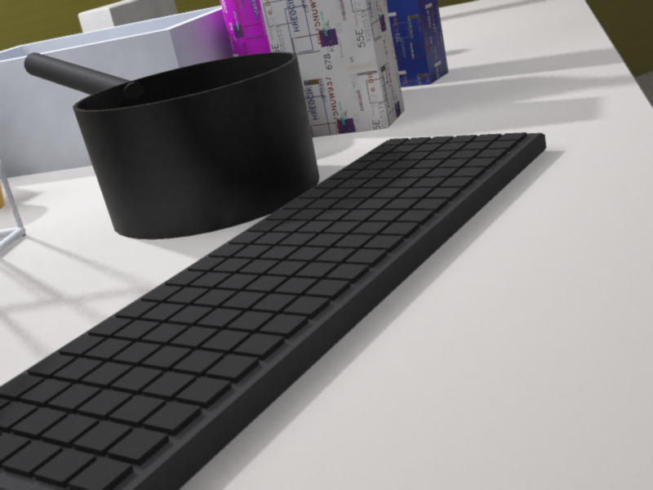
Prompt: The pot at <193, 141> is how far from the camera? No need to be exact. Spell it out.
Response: five hundred sixty-seven millimetres

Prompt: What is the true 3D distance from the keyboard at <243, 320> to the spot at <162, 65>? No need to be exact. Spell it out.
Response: four hundred ninety-one millimetres

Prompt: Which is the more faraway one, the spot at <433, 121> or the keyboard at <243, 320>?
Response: the spot at <433, 121>

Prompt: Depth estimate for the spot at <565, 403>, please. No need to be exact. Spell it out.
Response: three hundred eleven millimetres

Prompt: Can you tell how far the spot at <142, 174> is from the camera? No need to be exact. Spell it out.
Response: five hundred eighty millimetres

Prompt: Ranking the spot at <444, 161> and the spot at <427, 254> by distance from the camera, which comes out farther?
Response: the spot at <444, 161>

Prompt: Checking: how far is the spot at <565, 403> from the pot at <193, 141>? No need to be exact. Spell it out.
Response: three hundred thirty-six millimetres

